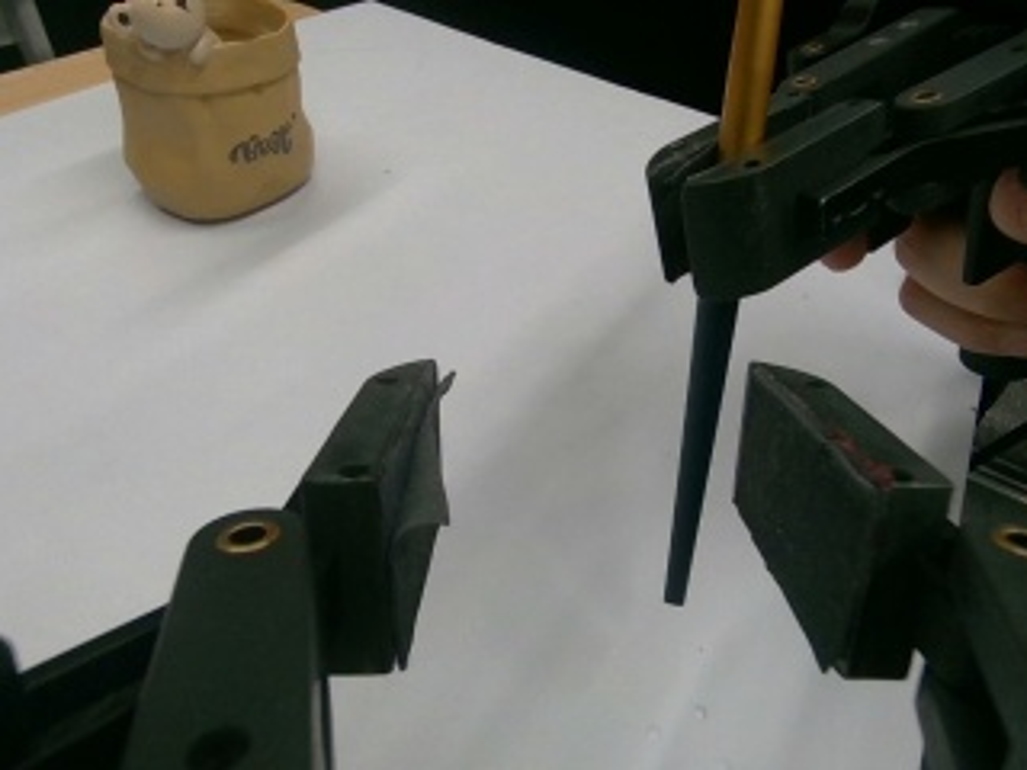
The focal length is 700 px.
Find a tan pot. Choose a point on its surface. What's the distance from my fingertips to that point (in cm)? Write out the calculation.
Where the fingertips would meet: pixel (583, 432), depth ≈ 11.4 cm
Tan pot: pixel (219, 145), depth ≈ 30.0 cm
Ahead = object depth − fingertip depth = 30.0 − 11.4 = 18.6 cm
Right of the fingertips ≈ -14.1 cm
Down from the fingertips ≈ -11.2 cm
Total distance = √(ahead² + right² + down²) = √(18.6² + (-14.1)² + (-11.2)²) = 25.9 cm
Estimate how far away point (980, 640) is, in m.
0.061
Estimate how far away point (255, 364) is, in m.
0.268
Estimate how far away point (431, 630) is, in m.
0.201
